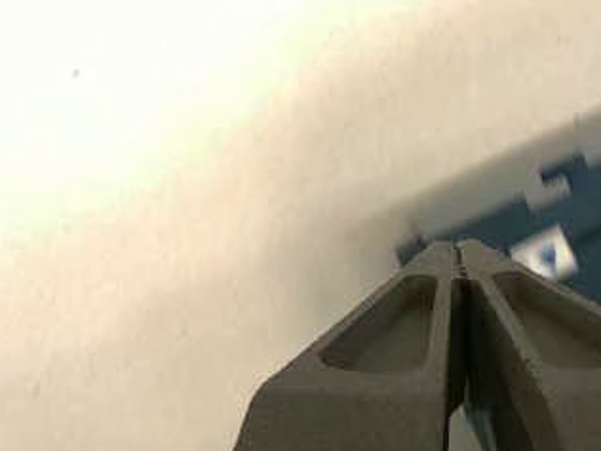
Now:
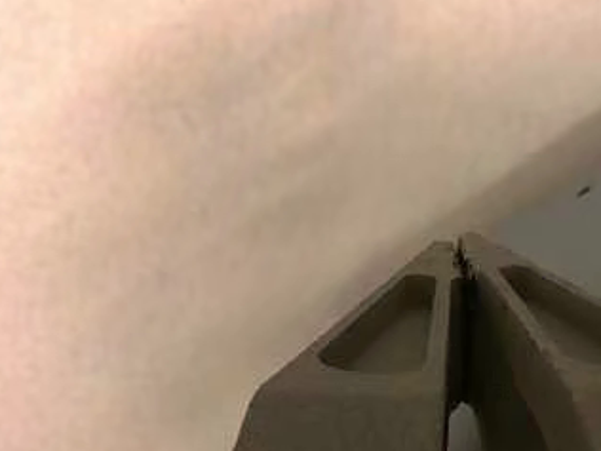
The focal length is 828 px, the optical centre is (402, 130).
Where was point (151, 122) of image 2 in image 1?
[325, 108]
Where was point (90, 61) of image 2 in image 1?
[300, 72]
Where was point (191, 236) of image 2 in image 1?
[334, 176]
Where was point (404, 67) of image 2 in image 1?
[464, 96]
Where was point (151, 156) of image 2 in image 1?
[321, 127]
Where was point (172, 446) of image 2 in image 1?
[298, 310]
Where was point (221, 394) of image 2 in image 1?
[334, 279]
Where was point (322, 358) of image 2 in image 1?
on the gripper
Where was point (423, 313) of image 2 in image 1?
on the gripper
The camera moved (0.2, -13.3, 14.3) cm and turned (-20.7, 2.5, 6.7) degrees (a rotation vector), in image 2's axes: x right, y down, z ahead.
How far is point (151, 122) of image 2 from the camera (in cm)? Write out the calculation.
In image 1: (325, 108)
Lens distortion: small
With the camera's turn undone = (325, 108) rotated by (20.7, -2.5, -6.7) degrees = (260, -196)
Shift in y = -196 - 122 = -318 px
Pixels from centre = -196 - 130 = -326 px
Depth = (focal length * move down - pixels from centre * move ahead) / shift = (828 * (-13.3) - (-326) * 14.3) / (-318) = (-11012.4 - (-4661.8)) / (-318) = -6350.6 / (-318) = 20.0 cm
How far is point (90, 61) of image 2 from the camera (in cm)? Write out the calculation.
In image 1: (300, 72)
Lens distortion: small
With the camera's turn undone = (300, 72) rotated by (20.7, -2.5, -6.7) degrees = (226, -235)
Shift in y = -235 - 61 = -296 px
Pixels from centre = -235 - 130 = -365 px
Depth = (focal length * move down - pixels from centre * move ahead) / shift = (828 * (-13.3) - (-365) * 14.3) / (-296) = (-11012.4 - (-5219.5)) / (-296) = -5792.9 / (-296) = 19.6 cm
